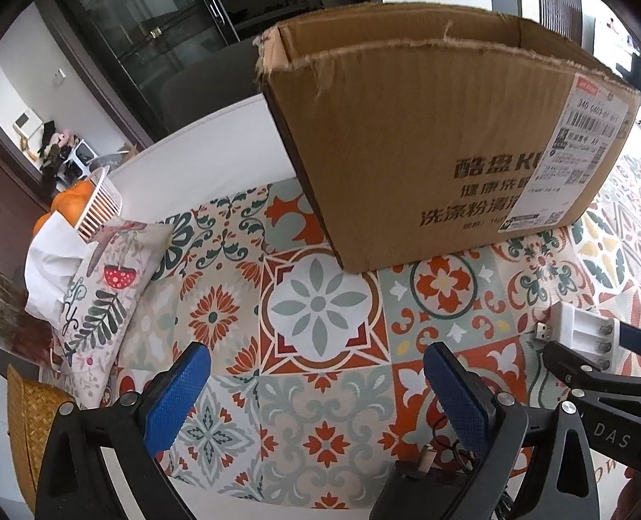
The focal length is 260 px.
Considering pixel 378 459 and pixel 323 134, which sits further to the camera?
pixel 378 459

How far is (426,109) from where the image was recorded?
0.251 ft

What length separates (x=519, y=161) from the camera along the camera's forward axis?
0.096 m

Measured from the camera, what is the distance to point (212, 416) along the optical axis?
0.533 ft

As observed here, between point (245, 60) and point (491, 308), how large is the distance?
1.957 ft

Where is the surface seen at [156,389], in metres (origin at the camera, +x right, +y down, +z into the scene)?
(-0.056, 0.043, 0.068)

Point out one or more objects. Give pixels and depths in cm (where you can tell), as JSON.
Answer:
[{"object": "floral cushion", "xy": [103, 296], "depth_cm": 19.5}, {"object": "open cardboard box", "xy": [439, 161], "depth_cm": 9.8}, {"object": "black power adapter", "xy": [421, 497]}, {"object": "woven basket", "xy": [26, 427]}]

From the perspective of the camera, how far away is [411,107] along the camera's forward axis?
76 mm

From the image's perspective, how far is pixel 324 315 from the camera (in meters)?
0.183

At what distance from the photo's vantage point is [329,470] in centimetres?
12.7

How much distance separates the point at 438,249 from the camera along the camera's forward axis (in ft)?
0.548

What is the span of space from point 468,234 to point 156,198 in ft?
1.330

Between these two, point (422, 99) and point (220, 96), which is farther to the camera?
point (220, 96)

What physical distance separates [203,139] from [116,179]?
0.979 feet

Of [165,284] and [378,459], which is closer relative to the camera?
[378,459]

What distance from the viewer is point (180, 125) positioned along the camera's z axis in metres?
0.506

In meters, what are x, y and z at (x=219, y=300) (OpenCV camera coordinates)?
(-0.087, 0.035, 0.213)

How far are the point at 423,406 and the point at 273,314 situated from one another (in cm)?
12.6
